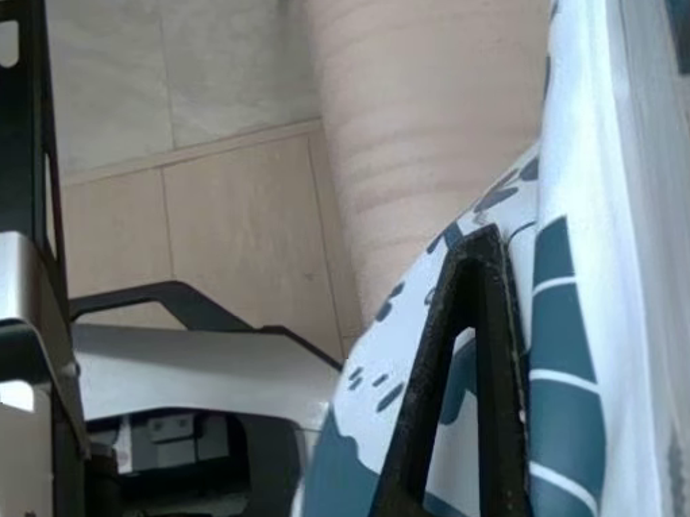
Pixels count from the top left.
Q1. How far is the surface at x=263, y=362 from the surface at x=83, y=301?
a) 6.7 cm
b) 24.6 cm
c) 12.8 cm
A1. b

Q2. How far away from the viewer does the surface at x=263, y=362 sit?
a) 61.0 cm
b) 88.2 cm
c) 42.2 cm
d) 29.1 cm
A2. b

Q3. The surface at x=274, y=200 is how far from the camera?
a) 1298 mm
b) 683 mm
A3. a

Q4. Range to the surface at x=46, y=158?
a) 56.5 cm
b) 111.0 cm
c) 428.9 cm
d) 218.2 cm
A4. a

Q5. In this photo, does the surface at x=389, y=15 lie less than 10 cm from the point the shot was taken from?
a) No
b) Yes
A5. a

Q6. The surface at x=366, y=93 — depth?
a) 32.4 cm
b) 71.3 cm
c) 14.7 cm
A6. a

